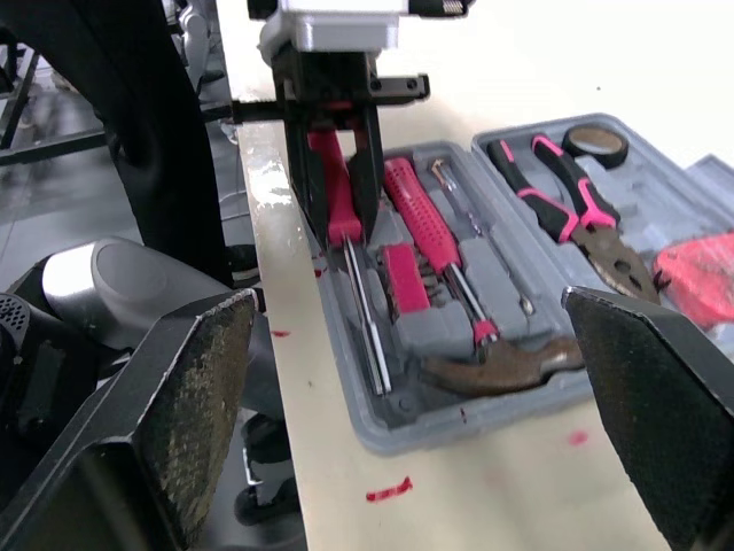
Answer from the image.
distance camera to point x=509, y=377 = 196 millimeters
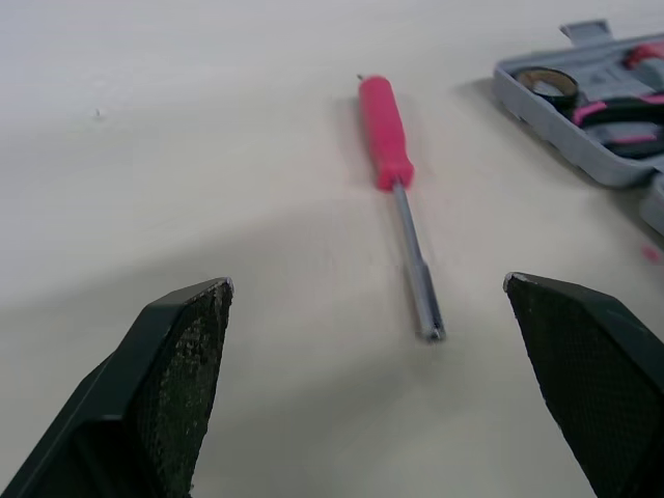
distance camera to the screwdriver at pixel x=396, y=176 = 199 millimeters
